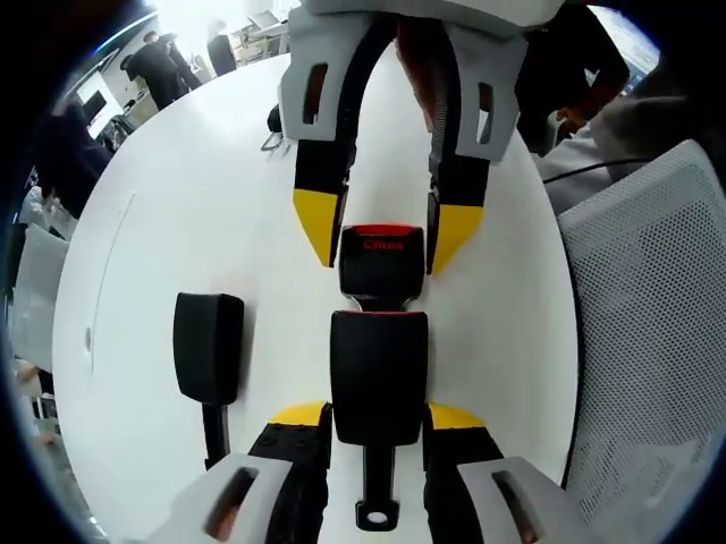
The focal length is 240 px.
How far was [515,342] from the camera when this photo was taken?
0.460 ft

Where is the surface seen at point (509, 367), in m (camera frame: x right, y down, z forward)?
(0.091, 0.053, 0.136)

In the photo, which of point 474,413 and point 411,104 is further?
point 411,104

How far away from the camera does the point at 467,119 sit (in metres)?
0.07

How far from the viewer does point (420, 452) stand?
124 millimetres

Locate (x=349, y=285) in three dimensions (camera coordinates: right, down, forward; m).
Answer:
(-0.013, -0.002, 0.131)

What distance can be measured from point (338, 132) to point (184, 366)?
161 millimetres

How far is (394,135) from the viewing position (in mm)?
194

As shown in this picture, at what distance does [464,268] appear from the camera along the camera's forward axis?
0.15m

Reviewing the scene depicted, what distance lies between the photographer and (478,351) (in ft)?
0.46

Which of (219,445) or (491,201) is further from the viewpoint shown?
(491,201)

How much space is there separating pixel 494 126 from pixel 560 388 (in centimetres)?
17.7

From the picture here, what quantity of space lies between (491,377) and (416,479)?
8.4cm

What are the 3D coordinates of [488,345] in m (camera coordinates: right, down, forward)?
(0.075, 0.037, 0.141)

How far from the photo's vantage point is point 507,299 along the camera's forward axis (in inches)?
5.84

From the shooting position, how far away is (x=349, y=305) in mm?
151

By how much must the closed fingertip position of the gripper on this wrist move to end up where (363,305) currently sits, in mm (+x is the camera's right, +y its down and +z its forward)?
(-9, -49, 21)

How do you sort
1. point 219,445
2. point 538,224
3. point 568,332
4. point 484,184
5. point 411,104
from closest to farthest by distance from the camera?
point 484,184 → point 219,445 → point 568,332 → point 538,224 → point 411,104

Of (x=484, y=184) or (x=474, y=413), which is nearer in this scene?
(x=484, y=184)

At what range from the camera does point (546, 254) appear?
157 millimetres

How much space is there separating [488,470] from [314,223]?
119 millimetres

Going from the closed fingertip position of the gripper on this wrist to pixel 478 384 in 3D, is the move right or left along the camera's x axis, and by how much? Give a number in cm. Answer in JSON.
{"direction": "right", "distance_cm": 6.3}

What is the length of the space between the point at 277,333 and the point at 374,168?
148 mm

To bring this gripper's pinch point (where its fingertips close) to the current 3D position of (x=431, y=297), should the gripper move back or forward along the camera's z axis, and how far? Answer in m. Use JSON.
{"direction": "forward", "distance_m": 0.035}

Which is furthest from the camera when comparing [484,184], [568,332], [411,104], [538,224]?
[411,104]

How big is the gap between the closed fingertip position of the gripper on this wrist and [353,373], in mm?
25
